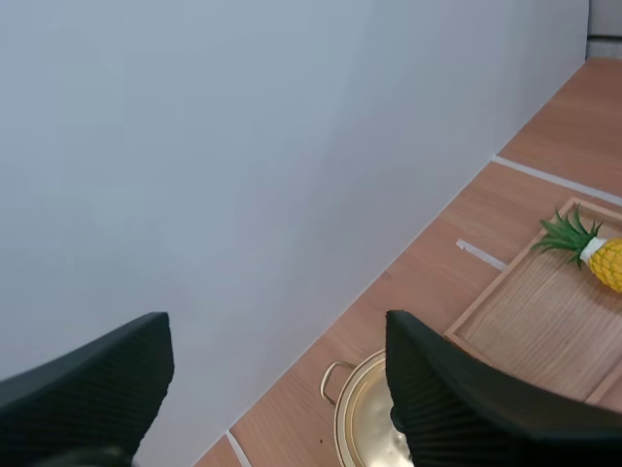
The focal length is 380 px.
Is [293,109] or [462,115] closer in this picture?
[293,109]

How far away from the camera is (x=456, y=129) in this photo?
1.830 feet

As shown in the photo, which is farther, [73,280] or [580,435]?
[73,280]

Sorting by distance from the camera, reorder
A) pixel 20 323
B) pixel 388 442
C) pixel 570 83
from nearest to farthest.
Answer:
pixel 20 323
pixel 388 442
pixel 570 83

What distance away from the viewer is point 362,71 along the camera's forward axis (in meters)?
0.418

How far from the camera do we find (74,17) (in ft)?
0.868

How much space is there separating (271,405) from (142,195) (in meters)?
0.380

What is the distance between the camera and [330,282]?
552 mm

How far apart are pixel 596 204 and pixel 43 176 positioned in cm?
64.0

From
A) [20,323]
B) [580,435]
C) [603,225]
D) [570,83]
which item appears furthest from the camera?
[570,83]

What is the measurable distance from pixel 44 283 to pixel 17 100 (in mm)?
155

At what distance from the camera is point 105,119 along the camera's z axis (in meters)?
0.301

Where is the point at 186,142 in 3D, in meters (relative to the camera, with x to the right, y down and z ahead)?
(-0.118, -0.078, 0.345)

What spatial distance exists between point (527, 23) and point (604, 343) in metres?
0.441

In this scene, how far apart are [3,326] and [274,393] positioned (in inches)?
14.32

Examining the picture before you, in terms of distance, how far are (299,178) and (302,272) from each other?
13.8 cm

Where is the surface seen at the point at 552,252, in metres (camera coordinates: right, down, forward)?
(0.314, 0.032, 0.500)

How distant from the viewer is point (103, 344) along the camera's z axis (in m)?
0.085

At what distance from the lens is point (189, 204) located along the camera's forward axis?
37.4 centimetres

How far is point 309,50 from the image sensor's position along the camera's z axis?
14.67 inches

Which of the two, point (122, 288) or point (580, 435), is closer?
point (580, 435)

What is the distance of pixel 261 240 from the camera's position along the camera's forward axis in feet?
1.461

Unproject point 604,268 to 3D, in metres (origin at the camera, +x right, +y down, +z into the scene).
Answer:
(0.322, 0.045, 0.419)
